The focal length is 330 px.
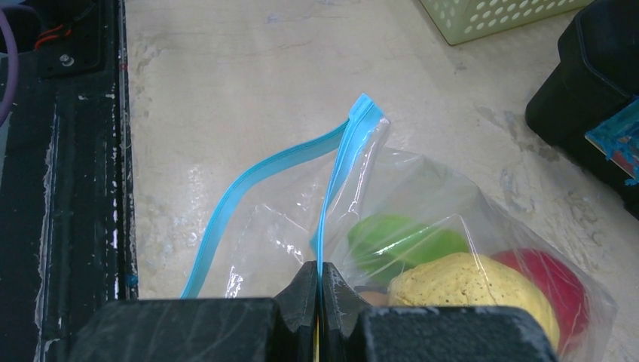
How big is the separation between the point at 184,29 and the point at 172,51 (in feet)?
0.119

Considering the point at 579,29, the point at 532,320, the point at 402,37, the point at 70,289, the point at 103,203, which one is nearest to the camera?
the point at 532,320

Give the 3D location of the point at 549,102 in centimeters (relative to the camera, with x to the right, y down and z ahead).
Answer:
(20.2, -7.4, 29.1)

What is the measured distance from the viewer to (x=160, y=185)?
0.324 meters

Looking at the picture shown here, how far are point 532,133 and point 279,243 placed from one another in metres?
0.277

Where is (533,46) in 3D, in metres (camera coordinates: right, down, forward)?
(0.241, -0.160, 0.374)

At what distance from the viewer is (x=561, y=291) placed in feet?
0.676

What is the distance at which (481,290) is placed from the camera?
0.537 ft

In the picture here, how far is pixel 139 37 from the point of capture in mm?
400

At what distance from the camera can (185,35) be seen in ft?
1.307

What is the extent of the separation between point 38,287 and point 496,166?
434 millimetres

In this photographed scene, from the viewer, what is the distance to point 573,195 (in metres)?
0.306

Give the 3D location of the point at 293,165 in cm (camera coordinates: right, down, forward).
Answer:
(-3.2, -1.9, 32.7)

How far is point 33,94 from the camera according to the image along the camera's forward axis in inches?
14.23

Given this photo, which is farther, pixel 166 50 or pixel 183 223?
pixel 166 50

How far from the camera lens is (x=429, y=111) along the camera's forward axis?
1.134 feet

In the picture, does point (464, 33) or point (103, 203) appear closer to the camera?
point (103, 203)

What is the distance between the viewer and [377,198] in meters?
0.300

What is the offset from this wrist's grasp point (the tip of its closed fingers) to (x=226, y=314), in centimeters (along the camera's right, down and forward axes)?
(-0.8, -2.3, -11.3)

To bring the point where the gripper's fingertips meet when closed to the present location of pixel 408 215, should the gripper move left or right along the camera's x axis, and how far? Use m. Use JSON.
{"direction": "right", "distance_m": 0.076}

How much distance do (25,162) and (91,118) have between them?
74 millimetres

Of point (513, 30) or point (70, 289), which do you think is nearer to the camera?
point (70, 289)

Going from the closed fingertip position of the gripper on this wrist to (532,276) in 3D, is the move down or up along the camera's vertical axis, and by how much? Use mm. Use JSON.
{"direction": "down", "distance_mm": 23}

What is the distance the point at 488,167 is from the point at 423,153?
0.064m

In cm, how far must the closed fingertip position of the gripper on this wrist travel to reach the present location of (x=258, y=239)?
16.6

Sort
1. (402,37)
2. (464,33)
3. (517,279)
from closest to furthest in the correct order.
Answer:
(517,279) → (464,33) → (402,37)

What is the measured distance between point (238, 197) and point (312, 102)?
12.8 centimetres
